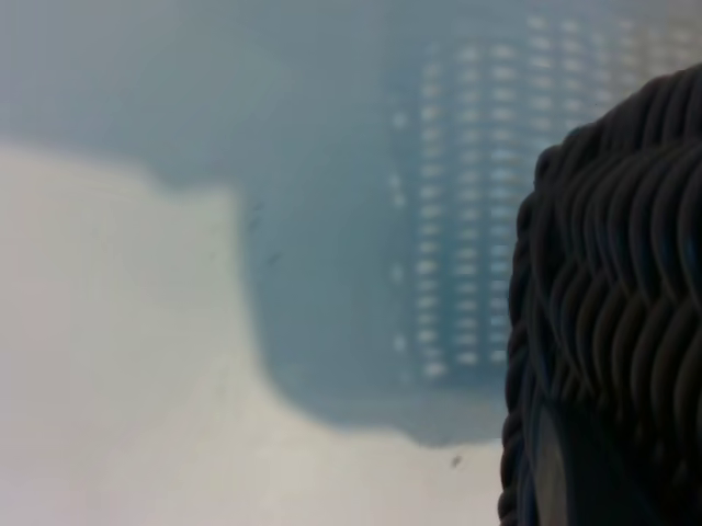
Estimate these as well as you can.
> Say the depth of the spot at pixel (10, 237). Answer in inches.
7.1
